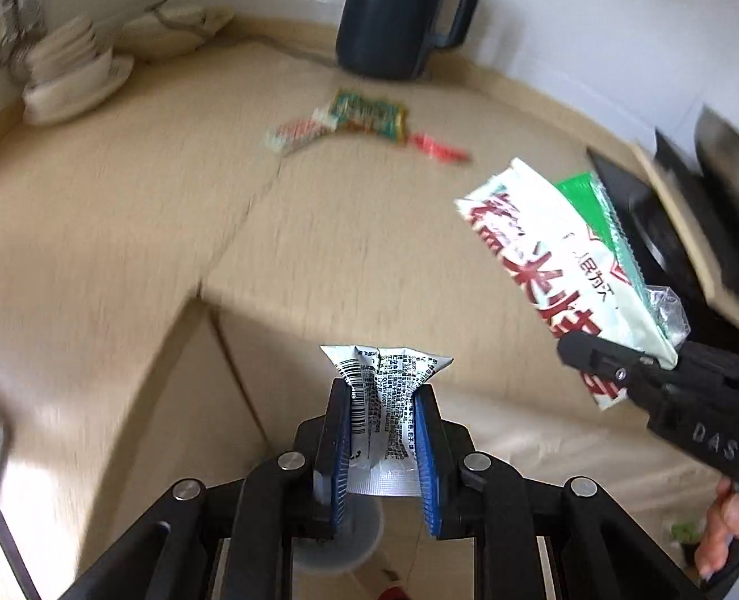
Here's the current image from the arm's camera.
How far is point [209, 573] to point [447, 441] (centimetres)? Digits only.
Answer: 6.8
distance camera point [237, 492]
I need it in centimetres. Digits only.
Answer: 7.2
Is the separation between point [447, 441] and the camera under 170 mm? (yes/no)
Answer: yes
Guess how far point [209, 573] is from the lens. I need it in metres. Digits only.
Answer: 0.052
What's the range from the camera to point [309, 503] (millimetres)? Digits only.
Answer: 69
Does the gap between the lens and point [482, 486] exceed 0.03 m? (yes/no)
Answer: yes
